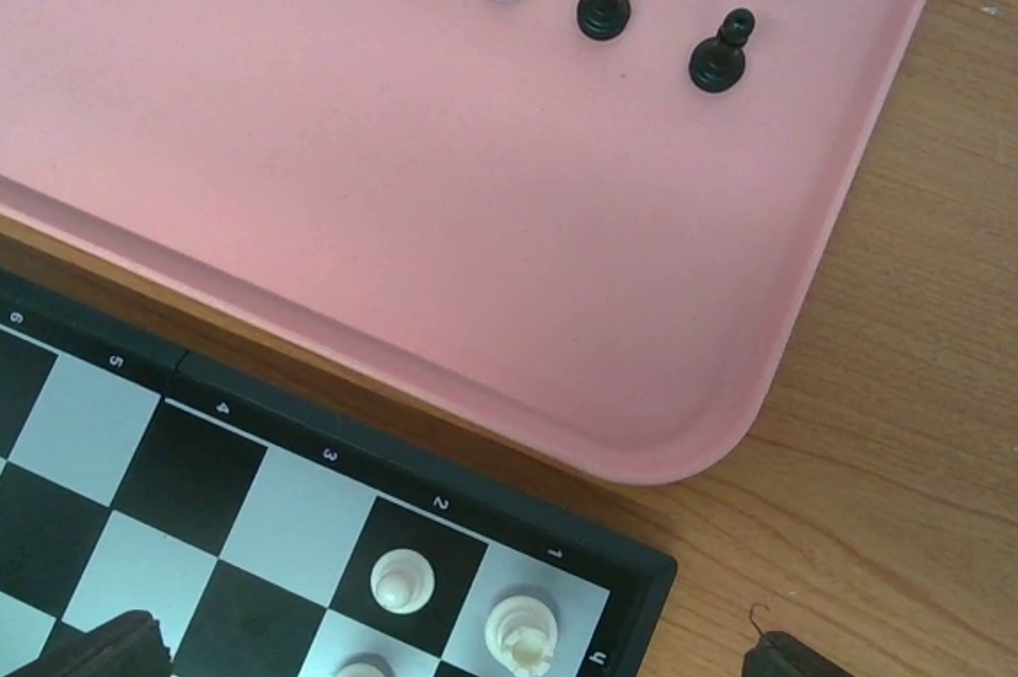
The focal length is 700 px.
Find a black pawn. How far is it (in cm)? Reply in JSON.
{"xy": [717, 68], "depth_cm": 19.7}
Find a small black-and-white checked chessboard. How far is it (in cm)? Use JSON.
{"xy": [86, 472], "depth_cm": 18.4}
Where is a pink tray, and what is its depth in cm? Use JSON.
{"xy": [492, 206], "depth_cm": 20.3}
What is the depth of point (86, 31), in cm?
21.4
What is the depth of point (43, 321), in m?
0.189
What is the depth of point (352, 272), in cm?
20.2
